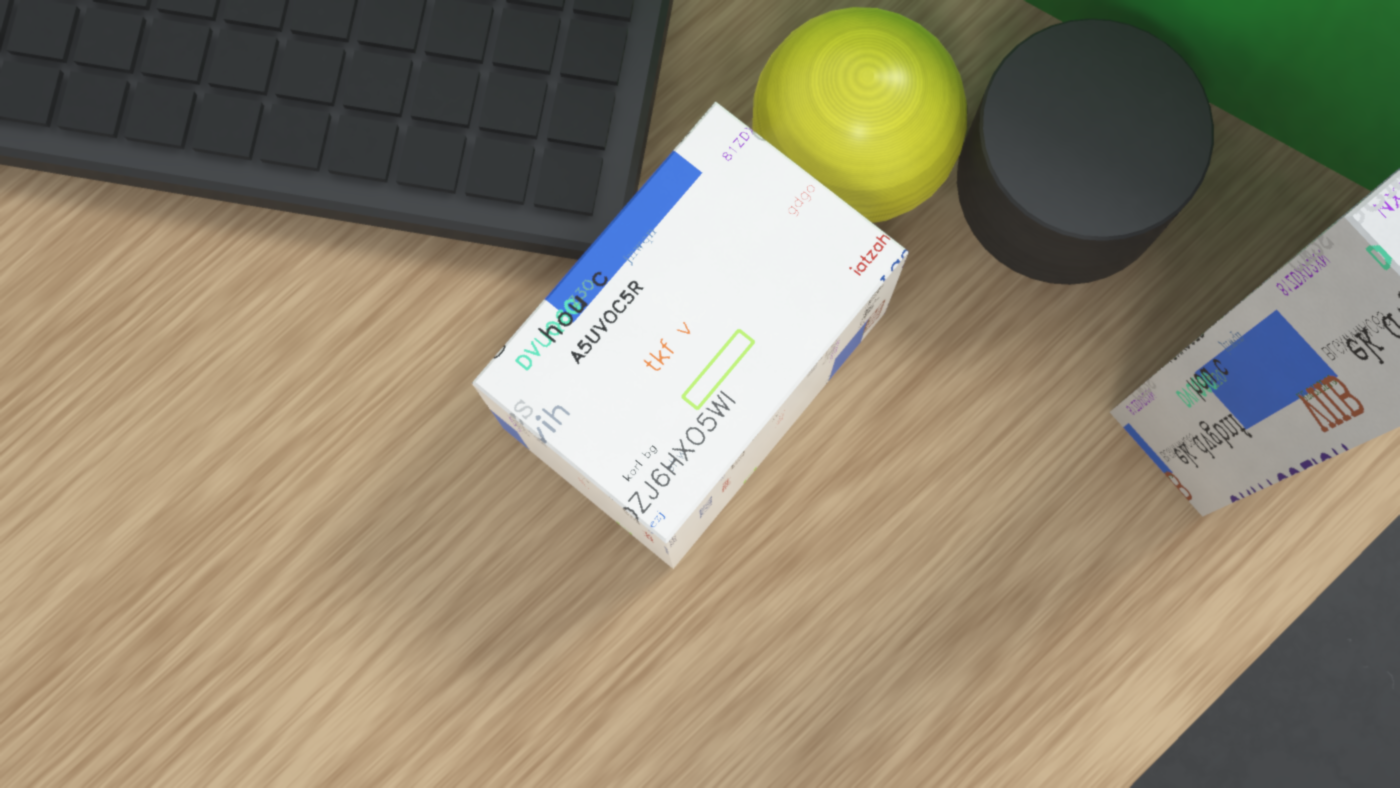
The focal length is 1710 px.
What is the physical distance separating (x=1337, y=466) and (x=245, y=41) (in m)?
0.320

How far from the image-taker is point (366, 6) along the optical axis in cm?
47.4

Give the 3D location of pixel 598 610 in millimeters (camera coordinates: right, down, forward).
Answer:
(-27, 58, 457)

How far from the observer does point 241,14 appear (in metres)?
0.473

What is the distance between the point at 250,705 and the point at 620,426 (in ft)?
0.442

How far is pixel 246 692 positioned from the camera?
45.4 cm

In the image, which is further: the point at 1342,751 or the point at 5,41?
the point at 1342,751

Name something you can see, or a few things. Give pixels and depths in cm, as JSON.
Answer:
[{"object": "ball", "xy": [865, 108], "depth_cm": 42.5}]

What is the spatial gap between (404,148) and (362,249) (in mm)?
32

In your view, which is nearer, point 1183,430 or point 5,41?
point 1183,430

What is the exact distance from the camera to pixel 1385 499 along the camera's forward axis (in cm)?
46.0

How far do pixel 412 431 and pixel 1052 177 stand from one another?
7.21 inches

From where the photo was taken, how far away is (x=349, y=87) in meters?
0.469

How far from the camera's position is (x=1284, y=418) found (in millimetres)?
369

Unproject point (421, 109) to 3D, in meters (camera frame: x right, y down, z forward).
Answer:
(-0.076, -0.078, 0.467)

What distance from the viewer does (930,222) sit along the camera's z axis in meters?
0.477

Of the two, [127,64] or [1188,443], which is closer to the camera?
[1188,443]

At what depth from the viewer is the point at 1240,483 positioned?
0.418 metres
